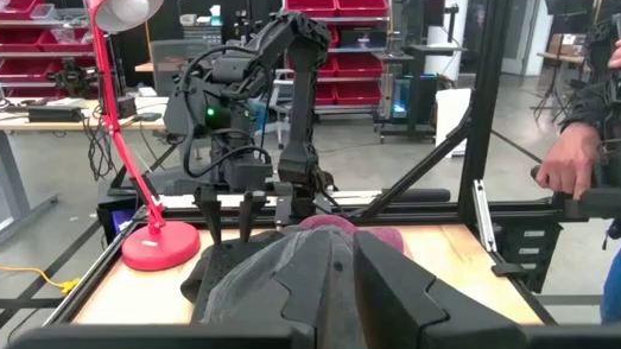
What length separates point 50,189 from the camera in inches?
124.49

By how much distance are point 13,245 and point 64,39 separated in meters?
2.105

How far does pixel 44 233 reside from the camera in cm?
254.4

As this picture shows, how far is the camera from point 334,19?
3645 mm

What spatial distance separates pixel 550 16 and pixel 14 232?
5819 millimetres

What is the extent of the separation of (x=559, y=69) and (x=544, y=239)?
185.93 inches

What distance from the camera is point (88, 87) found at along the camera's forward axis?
248.4 centimetres

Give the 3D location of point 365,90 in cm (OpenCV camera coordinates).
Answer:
(56.7, -86.9, 402.8)

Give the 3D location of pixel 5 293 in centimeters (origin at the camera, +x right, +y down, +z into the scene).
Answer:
(-162.0, 63.3, 199.8)

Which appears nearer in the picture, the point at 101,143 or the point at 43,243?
the point at 101,143

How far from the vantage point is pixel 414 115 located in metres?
3.888

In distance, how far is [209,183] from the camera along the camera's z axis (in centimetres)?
53.9

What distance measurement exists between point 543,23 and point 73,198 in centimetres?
554.2

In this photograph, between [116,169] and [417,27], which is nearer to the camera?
[116,169]

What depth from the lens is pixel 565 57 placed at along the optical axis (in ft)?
14.807

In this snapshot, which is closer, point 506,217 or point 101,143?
point 506,217

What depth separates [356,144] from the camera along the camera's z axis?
3.943 m
